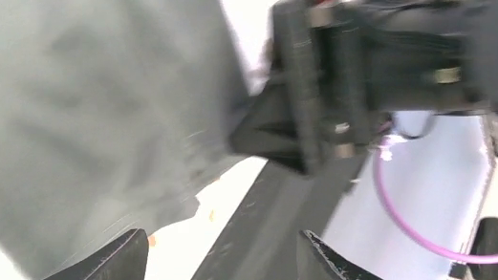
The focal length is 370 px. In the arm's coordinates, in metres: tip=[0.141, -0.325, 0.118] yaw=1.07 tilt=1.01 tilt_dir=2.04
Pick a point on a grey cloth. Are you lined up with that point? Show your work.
Grey cloth: pixel (87, 88)
Going straight down, the gripper lands at: (109, 205)
Gap right in the image ≈ -0.013 m
Gap up in the image ≈ 0.069 m
Image right, in the arm's axes = (cos(yaw), sin(yaw)) = (cos(1.07), sin(1.07)) = (0.480, 0.877)
Image up, in the arm's axes = (-sin(yaw), cos(yaw)) = (-0.877, 0.480)
Move = gap right × image right + gap up × image up = -0.013 × (0.480, 0.877) + 0.069 × (-0.877, 0.480) = (-0.067, 0.022) m
Target = tip + move = (0.141, -0.325) + (-0.067, 0.022) = (0.074, -0.303) m
Distance to move = √((-0.067)² + 0.022²) = 0.071 m
Lined up (within 0.02 m)? 0.071 ≥ 0.02, so no
